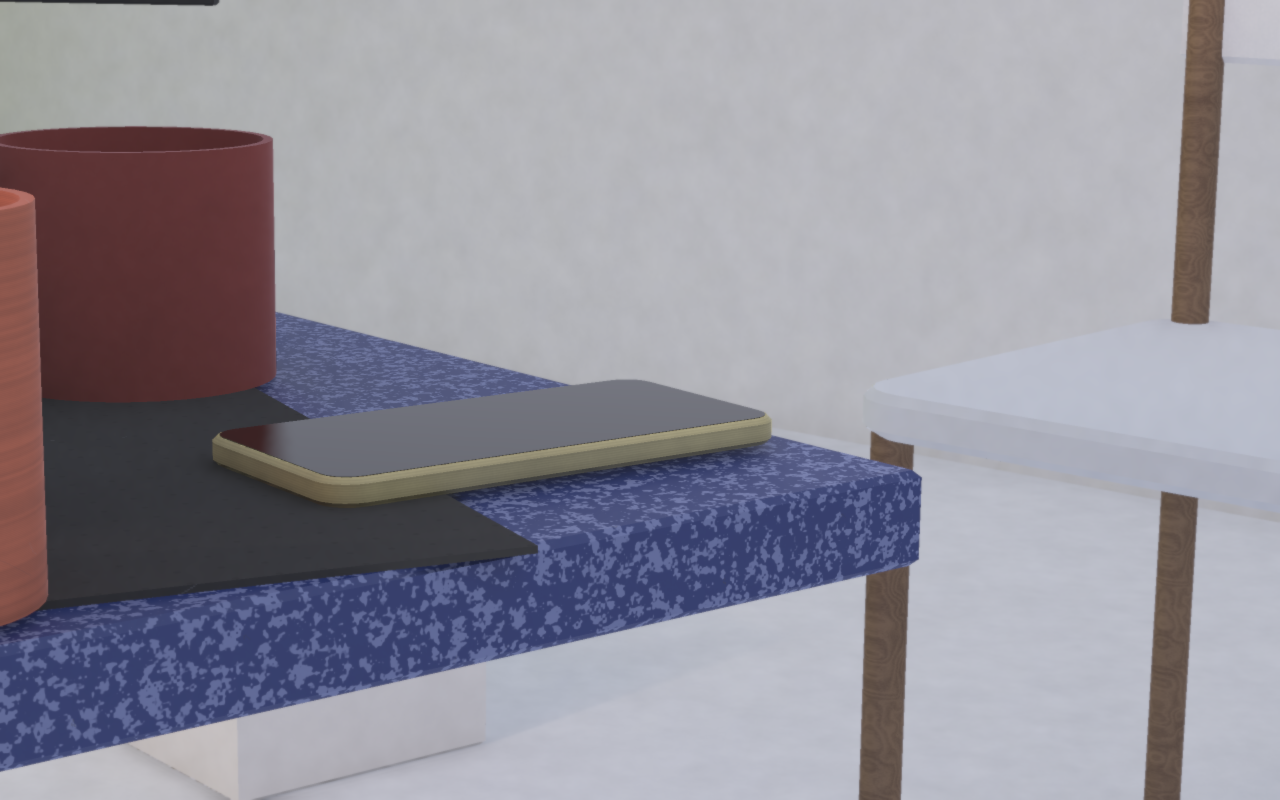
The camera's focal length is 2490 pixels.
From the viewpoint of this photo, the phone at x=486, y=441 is 68 cm away.
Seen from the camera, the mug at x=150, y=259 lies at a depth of 76 cm.
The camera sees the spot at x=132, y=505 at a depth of 64 cm.
